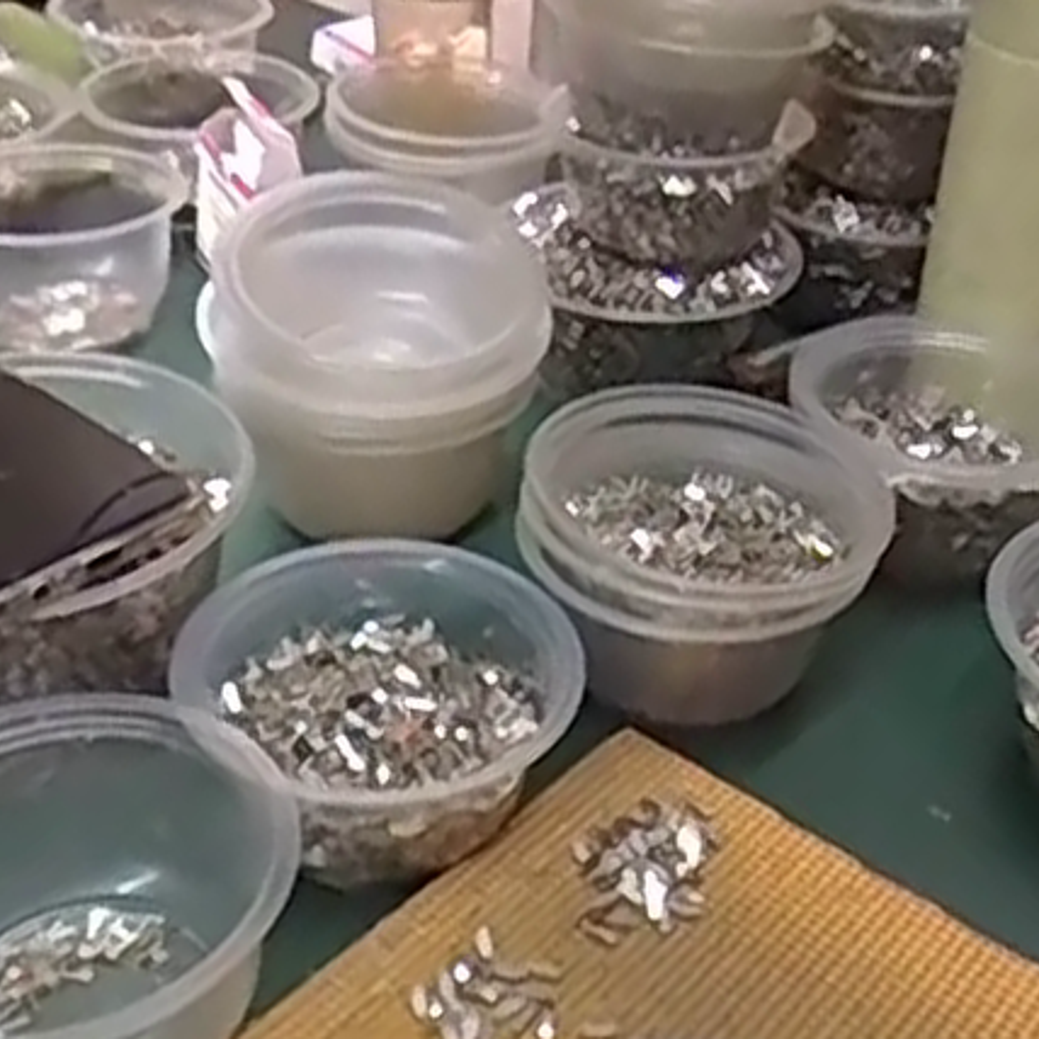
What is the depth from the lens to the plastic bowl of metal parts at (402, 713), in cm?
48.7
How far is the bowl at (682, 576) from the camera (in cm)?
53.7
